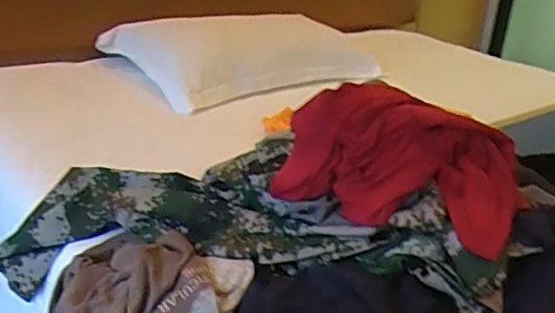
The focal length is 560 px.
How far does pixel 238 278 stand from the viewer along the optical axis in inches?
24.99

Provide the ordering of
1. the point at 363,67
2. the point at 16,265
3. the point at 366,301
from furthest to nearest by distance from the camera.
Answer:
the point at 363,67, the point at 16,265, the point at 366,301

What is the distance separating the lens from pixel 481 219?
0.59 m

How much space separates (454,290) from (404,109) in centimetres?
20.8

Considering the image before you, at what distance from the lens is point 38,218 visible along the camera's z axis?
2.686 ft

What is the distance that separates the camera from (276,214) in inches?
28.85

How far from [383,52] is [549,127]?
0.48 m

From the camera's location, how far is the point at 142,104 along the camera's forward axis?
1.27m

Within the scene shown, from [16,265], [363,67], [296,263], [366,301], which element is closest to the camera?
[366,301]

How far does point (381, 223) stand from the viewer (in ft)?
2.00

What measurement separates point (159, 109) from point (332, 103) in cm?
69.9

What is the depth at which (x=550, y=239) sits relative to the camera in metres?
0.62

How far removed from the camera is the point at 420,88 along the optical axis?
159.8 centimetres

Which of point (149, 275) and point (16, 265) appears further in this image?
point (16, 265)

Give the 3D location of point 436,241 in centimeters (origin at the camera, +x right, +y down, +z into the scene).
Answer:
(17.1, 9.1, 59.7)

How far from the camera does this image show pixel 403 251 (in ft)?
1.99

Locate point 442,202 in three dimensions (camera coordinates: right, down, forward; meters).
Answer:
(0.182, 0.051, 0.612)

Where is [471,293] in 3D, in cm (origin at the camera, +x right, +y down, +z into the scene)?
(20.3, 14.4, 58.1)

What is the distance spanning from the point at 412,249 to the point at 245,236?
8.23 inches

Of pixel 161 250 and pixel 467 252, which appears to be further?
pixel 161 250

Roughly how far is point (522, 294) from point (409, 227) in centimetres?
13.6

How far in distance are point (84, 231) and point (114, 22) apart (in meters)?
0.69

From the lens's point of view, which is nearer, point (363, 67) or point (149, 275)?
point (149, 275)
